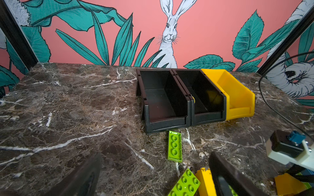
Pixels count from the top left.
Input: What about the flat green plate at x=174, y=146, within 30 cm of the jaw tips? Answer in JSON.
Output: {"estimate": true}
